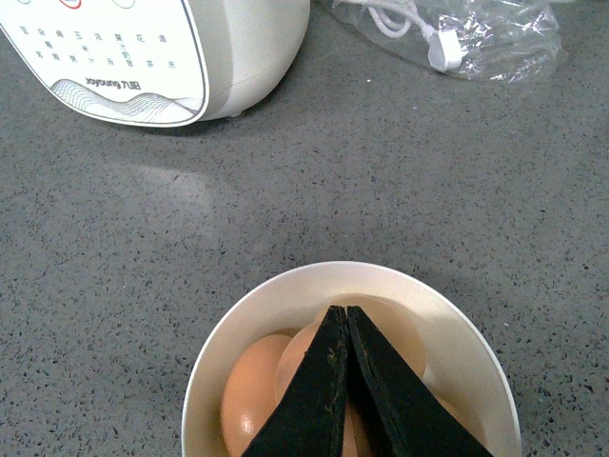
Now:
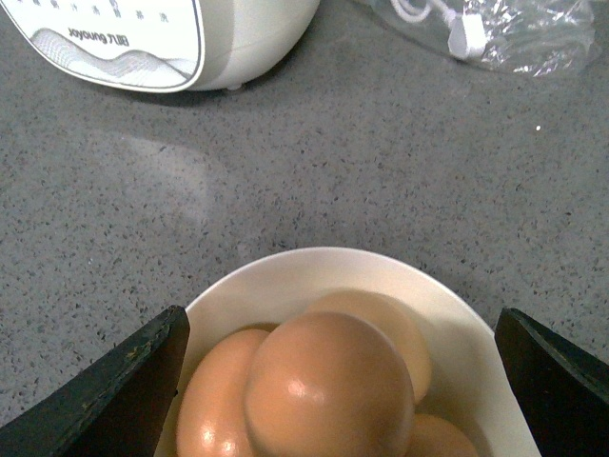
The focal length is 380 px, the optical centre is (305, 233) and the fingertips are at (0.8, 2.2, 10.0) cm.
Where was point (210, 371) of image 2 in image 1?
[244, 373]
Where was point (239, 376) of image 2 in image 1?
[268, 374]
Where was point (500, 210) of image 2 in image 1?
[482, 212]
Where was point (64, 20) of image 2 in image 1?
[81, 71]
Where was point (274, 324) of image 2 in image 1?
[292, 328]
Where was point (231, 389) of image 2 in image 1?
[263, 386]
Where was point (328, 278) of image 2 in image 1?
[335, 287]
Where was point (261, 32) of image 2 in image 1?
[257, 67]
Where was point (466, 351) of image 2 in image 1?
[455, 341]
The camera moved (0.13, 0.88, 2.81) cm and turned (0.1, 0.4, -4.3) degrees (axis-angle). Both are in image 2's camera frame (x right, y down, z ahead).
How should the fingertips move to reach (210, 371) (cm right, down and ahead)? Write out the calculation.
Same point in image 1: (244, 373)
Lens distortion: small
Without the rotation = (244, 373) rotated by (-0.1, -0.4, 4.3) degrees = (231, 369)
Disparity in x = 231 − 210 = 21 px
Pixels from centre = 231 − 305 = -74 px
Depth = (focal length × move right − pixels from centre × move ahead) ÷ disparity = (380 × 0.13 − (-74) × 2.81) ÷ 21 = (49.4 − (-207.94)) ÷ 21 = 257.34 ÷ 21 = 12.3 cm
Right of the camera = (x − centre x) × depth ÷ focal length = (210 − 305) × 12.3 ÷ 380 = -3.1 cm
Down from the camera = (y − centre y) × depth ÷ focal length = (371 − 233) × 12.3 ÷ 380 = 4.5 cm
From the fingertips = (right, down, depth) − fingertips = (-3.1, 4.5, 12.3) − (0.8, 2.2, 10.0) = (-3.9, 2.3, 2.3) cm
Is that point where the fingertips would close? no
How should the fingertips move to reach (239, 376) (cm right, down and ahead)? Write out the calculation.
Same point in image 1: (268, 374)
Lens distortion: small
Without the rotation = (268, 374) rotated by (-0.1, -0.4, 4.3) degrees = (255, 372)
Disparity in x = 255 − 239 = 16 px
Pixels from centre = 255 − 305 = -50 px
Depth = (focal length × move right − pixels from centre × move ahead) ÷ disparity = (380 × 0.13 − (-50) × 2.81) ÷ 16 = (49.4 − (-140.5)) ÷ 16 = 189.9 ÷ 16 = 11.9 cm
Right of the camera = (x − centre x) × depth ÷ focal length = (239 − 305) × 11.9 ÷ 380 = -2.1 cm
Down from the camera = (y − centre y) × depth ÷ focal length = (376 − 233) × 11.9 ÷ 380 = 4.5 cm
From the fingertips = (right, down, depth) − fingertips = (-2.1, 4.5, 11.9) − (0.8, 2.2, 10.0) = (-2.9, 2.3, 1.9) cm
Is that point where the fingertips would close? no
